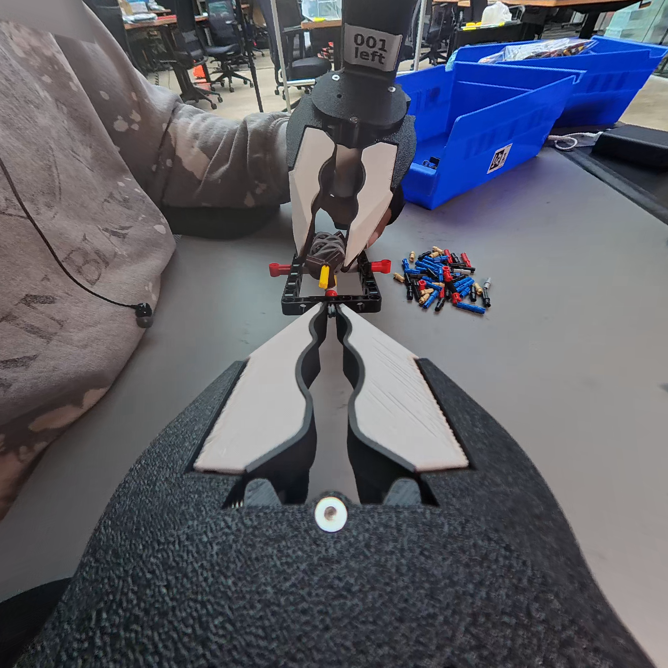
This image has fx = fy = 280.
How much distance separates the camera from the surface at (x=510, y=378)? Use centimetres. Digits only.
20.7
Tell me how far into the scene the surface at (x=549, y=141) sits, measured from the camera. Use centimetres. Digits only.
50.0
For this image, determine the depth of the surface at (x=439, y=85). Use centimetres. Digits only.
49.2
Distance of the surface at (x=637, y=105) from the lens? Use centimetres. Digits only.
279.1
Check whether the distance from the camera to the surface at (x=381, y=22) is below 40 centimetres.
Yes
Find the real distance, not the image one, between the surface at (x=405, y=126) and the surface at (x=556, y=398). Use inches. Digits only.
8.9
